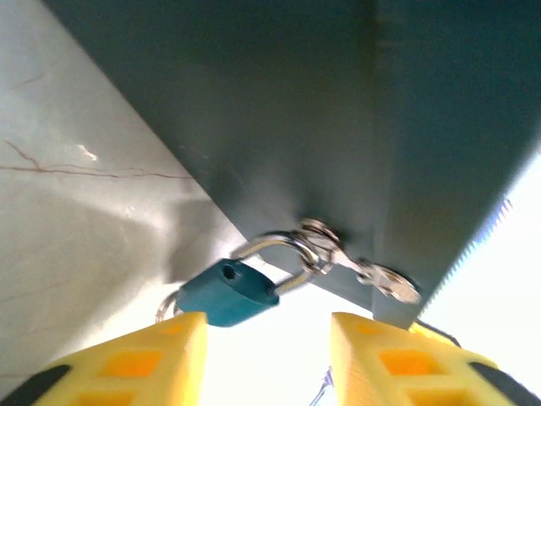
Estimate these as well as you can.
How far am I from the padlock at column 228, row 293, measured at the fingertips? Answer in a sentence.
The Euclidean distance from the gripper fingertips to the padlock at column 228, row 293 is 1.5 centimetres.
